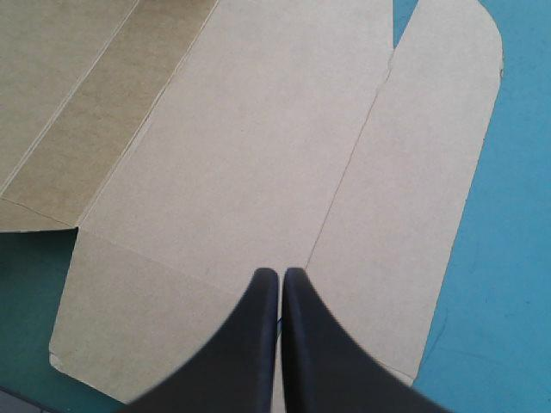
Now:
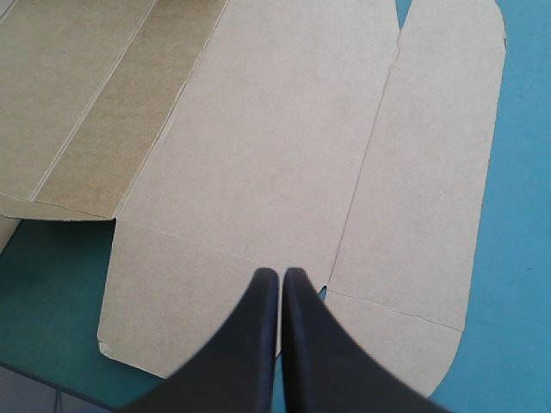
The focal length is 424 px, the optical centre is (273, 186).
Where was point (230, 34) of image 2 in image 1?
[216, 38]
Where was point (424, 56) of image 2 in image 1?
[414, 80]
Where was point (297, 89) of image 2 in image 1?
[280, 103]
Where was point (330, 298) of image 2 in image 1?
hidden
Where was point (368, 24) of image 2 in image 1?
[360, 40]
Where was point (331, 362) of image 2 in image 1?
on the gripper
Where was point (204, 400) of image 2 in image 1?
on the gripper
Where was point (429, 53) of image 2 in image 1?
[420, 77]
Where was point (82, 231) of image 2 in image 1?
[42, 238]
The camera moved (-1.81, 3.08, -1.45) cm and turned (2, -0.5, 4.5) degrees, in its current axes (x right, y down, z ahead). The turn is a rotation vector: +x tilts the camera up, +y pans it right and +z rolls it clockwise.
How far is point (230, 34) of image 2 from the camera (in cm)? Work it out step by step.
In image 1: (216, 38)
Lens distortion: small
Corrected for the turn = (216, 38) rotated by (-2, 0.5, -4.5) degrees = (210, 59)
Disparity in y = 59 - 34 = 25 px
Pixels from centre = 59 - 186 = -127 px
Depth = (focal length * move down - pixels from centre * move ahead) / disparity = (424 * 3.08 - (-127) * (-1.45)) / 25 = (1305.92 - 184.15) / 25 = 1121.77 / 25 = 44.9 cm
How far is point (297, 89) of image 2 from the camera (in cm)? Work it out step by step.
In image 1: (280, 103)
Lens distortion: small
Corrected for the turn = (280, 103) rotated by (-2, 0.5, -4.5) degrees = (278, 118)
Disparity in y = 118 - 89 = 29 px
Pixels from centre = 118 - 186 = -68 px
Depth = (focal length * move down - pixels from centre * move ahead) / disparity = (424 * 3.08 - (-68) * (-1.45)) / 29 = (1305.92 - 98.6) / 29 = 1207.32 / 29 = 41.6 cm
